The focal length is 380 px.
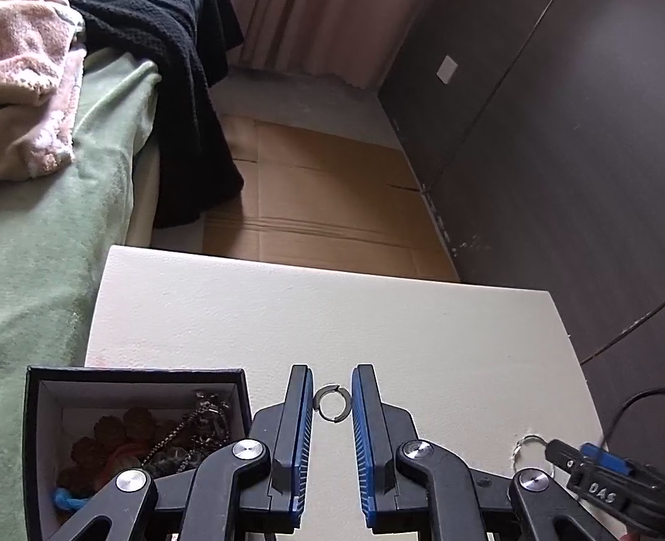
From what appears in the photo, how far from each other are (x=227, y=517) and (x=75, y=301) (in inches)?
9.05

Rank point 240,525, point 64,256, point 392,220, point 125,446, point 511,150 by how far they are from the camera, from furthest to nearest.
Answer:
point 392,220
point 511,150
point 64,256
point 125,446
point 240,525

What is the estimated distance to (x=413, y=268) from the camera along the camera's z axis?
1.008 m

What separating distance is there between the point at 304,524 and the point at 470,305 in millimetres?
238

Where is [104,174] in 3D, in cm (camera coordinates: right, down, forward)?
(-21.0, -9.0, 29.7)

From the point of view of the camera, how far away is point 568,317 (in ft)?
2.271

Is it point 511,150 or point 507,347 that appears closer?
point 507,347

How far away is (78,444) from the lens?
14.4cm

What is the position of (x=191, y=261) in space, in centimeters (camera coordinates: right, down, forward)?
(-10.1, -0.6, 26.1)

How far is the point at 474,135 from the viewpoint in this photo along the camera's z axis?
1.020 meters

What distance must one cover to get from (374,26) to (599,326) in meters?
1.314

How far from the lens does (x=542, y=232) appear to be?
2.553ft

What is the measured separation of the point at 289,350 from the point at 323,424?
0.177ft

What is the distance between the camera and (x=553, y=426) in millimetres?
279

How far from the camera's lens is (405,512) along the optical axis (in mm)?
62

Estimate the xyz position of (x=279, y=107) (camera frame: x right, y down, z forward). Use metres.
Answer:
(-0.192, -0.596, 1.291)

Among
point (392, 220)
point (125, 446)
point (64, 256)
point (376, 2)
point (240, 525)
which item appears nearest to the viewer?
point (240, 525)

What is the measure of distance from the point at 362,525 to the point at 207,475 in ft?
0.562

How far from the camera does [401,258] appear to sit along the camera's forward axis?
1014mm

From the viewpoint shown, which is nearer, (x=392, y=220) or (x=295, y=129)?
(x=392, y=220)

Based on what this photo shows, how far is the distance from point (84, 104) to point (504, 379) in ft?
1.660

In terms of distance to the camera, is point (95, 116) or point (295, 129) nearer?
point (95, 116)

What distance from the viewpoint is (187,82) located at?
20.48 inches
